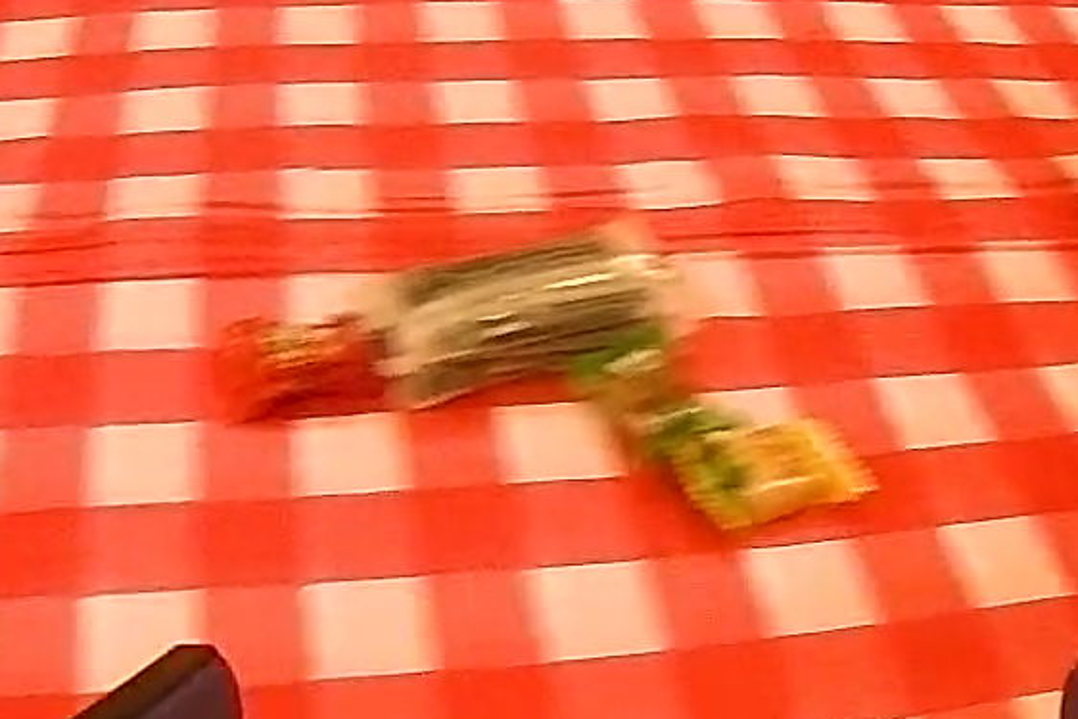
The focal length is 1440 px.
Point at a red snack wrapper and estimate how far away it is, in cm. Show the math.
Location: (269, 372)
Opposite edges: (213, 372), (374, 358)
Size in pixels = √((374 - 213)² + (372 - 358)²) = 162 px
Real size ≈ 4.5 cm
Distance = focal length · real size / size in pixels = 1440 · 4.5 / 162 = 40.0 cm
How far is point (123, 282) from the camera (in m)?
0.40
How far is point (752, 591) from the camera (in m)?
0.35
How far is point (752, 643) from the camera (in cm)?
34.0
